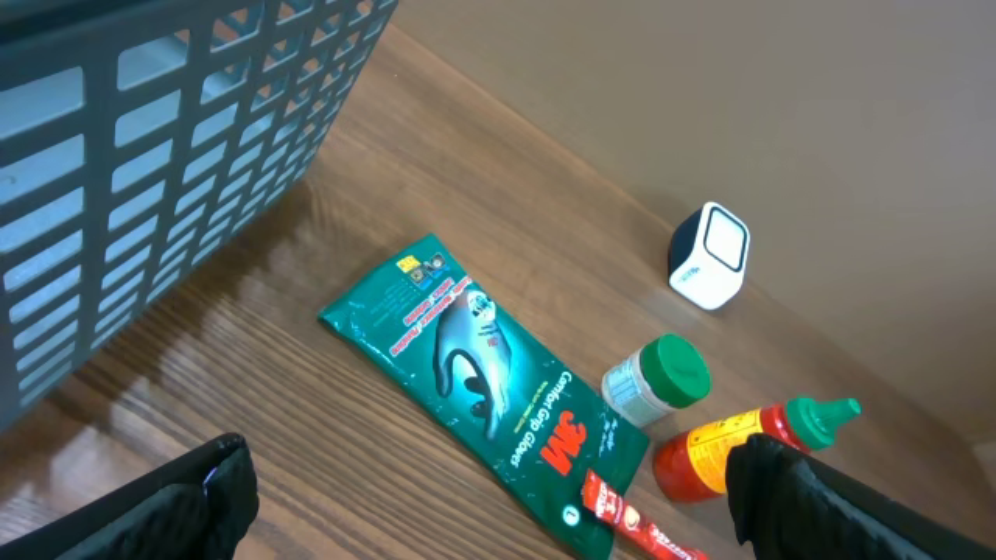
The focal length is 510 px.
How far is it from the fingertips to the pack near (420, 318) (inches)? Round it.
Approximately 13in
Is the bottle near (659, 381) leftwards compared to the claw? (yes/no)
No
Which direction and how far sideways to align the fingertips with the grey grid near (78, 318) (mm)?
Left by 201mm
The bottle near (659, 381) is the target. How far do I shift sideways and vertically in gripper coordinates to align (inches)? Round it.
Right by 5in, then down by 8in
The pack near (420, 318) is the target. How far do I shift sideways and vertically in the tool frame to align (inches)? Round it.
Left by 3in, then down by 5in
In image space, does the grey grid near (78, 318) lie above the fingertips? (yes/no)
Yes
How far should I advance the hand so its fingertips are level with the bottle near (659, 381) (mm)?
Approximately 289mm
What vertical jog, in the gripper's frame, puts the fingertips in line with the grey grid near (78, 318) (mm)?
Down by 49mm
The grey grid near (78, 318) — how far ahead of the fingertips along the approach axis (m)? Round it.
Approximately 0.14m
